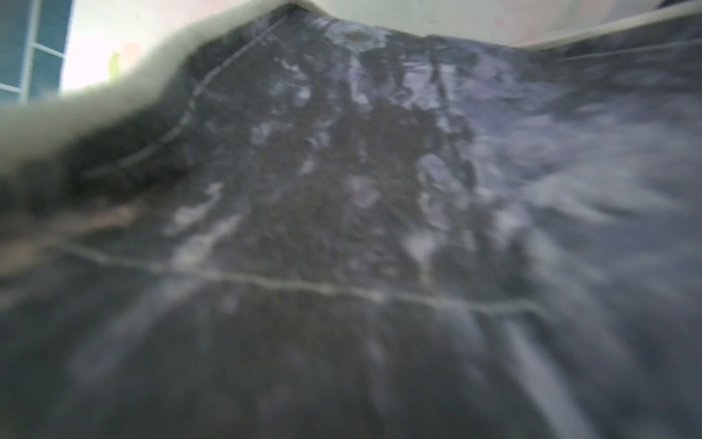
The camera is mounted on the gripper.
- What's the camera's distance to the spot at 96,65? Measure in centimetres.
- 30.7 cm.
- In three-dimensional space, how far apart are the spot at 73,32 and the spot at 212,385? Measure in centimetres.
- 49.8 cm.
- What distance separates the spot at 199,421 from the camera? Measure in centimetres.
- 4.2 cm.
- In three-dimensional space, how far apart are the spot at 504,373 and the spot at 561,422? Measure in centimetres.
- 0.7 cm.
